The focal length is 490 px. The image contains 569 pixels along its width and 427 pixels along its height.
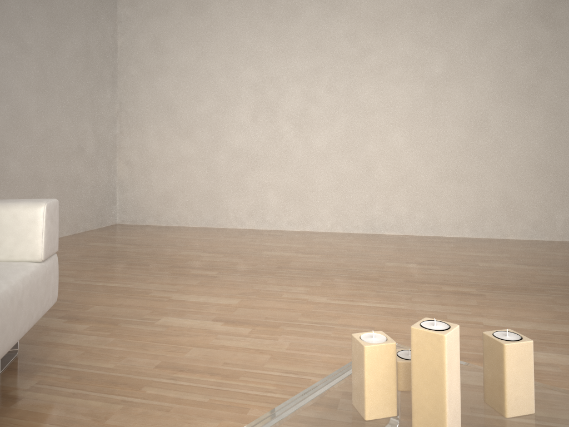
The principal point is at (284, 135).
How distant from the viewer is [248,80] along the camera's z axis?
4.80 metres

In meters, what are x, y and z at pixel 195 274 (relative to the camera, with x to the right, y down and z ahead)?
(-0.54, 0.85, 2.98)

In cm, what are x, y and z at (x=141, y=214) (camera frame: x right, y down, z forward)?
(-149, 83, 507)

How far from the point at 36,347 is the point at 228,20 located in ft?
11.9

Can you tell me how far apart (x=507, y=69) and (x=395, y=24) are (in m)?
1.04

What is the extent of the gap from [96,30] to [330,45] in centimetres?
234

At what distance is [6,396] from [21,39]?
3.17m

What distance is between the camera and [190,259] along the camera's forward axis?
3395 millimetres

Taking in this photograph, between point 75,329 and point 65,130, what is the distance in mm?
2736

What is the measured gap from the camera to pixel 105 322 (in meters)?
2.15

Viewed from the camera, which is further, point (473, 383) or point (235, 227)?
point (235, 227)

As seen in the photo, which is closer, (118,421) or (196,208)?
(118,421)

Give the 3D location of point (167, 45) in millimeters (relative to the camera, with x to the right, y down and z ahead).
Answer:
(-1215, -932, 5054)

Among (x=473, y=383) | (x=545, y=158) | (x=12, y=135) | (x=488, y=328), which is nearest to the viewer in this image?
(x=473, y=383)

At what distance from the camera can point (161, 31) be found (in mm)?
5077

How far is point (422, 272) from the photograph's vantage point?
3.00 metres

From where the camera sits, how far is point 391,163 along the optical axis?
4415mm

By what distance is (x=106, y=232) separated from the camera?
458 cm

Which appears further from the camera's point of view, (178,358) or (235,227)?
(235,227)

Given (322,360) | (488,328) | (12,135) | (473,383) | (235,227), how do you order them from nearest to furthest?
(473,383) < (322,360) < (488,328) < (12,135) < (235,227)

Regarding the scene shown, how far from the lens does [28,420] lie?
1.36m

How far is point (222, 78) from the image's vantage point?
16.0ft

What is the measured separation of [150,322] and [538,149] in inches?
135
